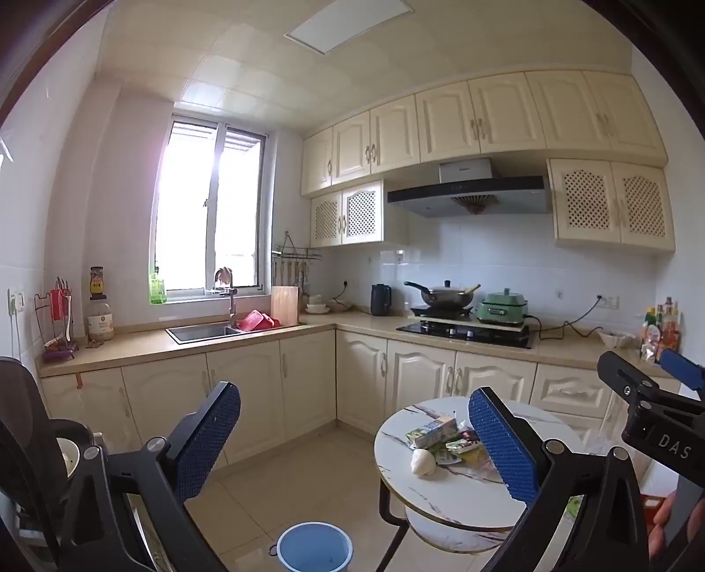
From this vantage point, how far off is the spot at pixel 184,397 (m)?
Around 1.180 metres.

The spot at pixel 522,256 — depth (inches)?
Roughly 54.8 inches.

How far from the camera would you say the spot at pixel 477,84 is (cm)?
About 105.7 centimetres.

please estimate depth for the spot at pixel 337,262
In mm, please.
It's roughly 2411 millimetres from the lens.

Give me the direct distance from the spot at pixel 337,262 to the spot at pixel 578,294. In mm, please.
Roughly 1869 millimetres.

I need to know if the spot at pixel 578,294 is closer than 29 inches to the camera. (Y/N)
N

